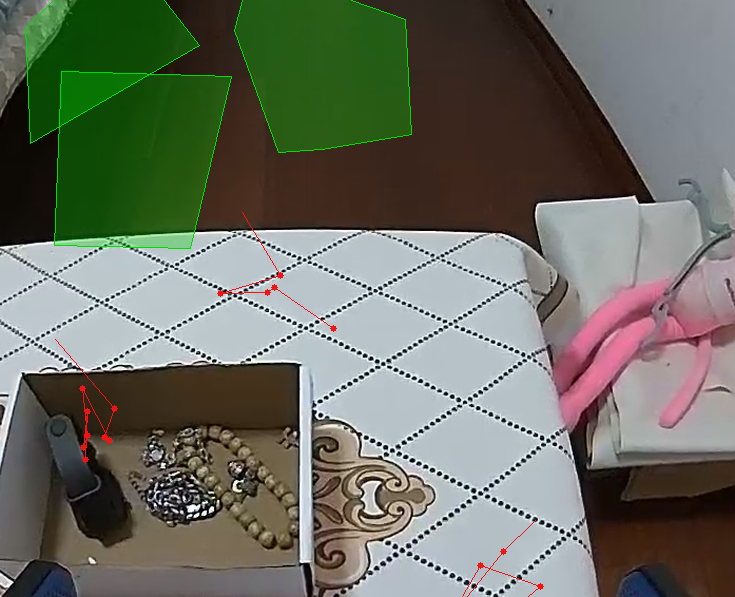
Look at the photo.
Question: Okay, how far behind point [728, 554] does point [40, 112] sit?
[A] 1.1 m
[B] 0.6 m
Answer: [B] 0.6 m

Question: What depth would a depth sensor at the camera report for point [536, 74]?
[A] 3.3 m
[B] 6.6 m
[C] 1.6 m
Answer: [C] 1.6 m

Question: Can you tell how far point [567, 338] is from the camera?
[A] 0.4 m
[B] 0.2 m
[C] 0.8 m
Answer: [C] 0.8 m

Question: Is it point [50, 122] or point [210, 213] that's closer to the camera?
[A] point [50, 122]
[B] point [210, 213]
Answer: [B] point [210, 213]

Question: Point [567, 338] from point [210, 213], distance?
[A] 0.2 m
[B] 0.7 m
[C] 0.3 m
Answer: [B] 0.7 m

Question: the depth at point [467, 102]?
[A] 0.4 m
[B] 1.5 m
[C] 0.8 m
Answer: [B] 1.5 m

